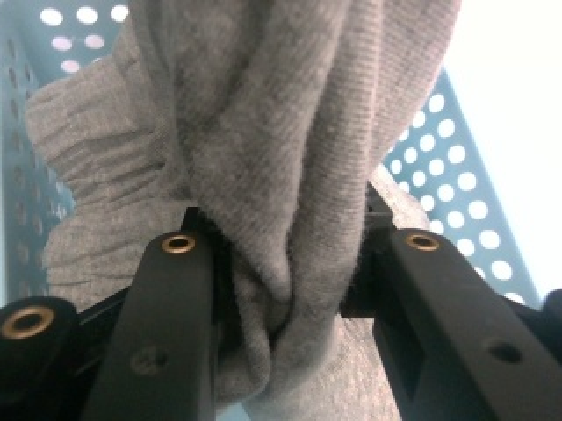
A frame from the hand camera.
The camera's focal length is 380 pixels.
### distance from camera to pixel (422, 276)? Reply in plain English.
Estimated at 7.1 centimetres.

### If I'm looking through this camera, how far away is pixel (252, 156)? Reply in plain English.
Somewhere near 7.1 centimetres.

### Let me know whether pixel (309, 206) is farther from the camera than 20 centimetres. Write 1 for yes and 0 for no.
0

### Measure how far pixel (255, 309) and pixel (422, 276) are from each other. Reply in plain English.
Approximately 3.6 centimetres.

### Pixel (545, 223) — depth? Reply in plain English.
Its depth is about 28.8 centimetres.

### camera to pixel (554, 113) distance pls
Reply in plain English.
That's 32.8 centimetres.

